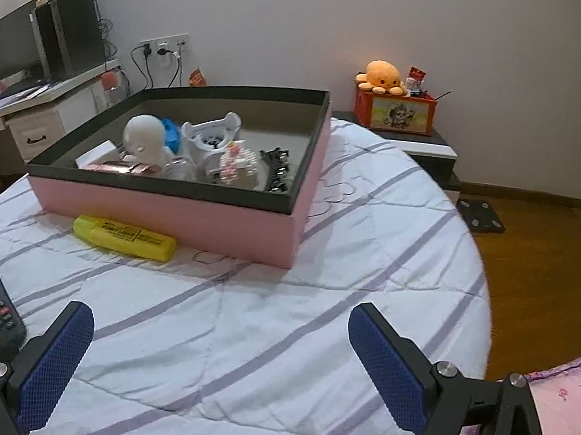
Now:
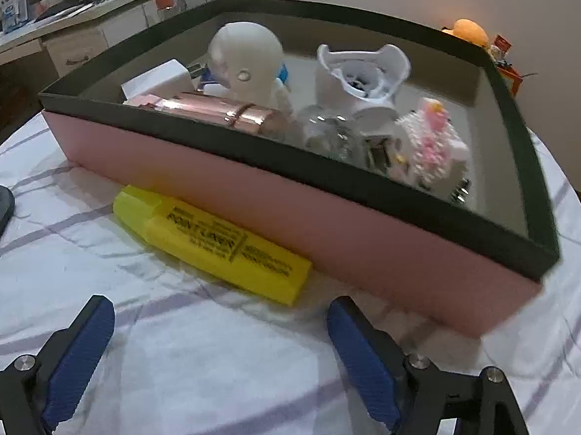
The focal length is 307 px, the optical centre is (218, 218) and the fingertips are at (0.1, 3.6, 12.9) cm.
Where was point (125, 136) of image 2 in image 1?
[78, 186]
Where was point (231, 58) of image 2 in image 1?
[133, 138]
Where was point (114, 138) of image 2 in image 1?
[72, 188]
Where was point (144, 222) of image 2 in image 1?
[90, 231]
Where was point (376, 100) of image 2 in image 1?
[219, 148]
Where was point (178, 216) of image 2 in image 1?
[107, 226]
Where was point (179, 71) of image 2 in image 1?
[110, 148]
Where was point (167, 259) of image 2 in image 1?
[103, 250]
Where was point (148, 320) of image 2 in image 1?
[92, 277]
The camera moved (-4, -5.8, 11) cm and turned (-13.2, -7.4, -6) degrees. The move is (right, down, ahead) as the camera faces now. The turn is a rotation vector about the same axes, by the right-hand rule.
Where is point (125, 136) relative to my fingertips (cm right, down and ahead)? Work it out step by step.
Match in image 1: (78, 186)
Lens distortion: too large to triangulate
Estimated depth ≈ 13.6 cm
Right of the camera ≈ -4.4 cm
Down from the camera ≈ -3.9 cm
Offset = (right, down, depth) - fingertips = (-4.4, -3.9, 13.6) - (0.1, 3.6, 12.9) = (-4.5, -7.5, 0.7) cm
Between the fingers? no
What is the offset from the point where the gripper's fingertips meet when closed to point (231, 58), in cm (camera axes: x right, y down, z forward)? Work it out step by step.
Match in image 1: (133, 138)
Lens distortion: too large to triangulate
Estimated depth ≈ 14.3 cm
Right of the camera ≈ 0.7 cm
Down from the camera ≈ -8.3 cm
Offset = (right, down, depth) - fingertips = (0.7, -8.3, 14.3) - (0.1, 3.6, 12.9) = (0.6, -11.9, 1.4) cm
Between the fingers? no
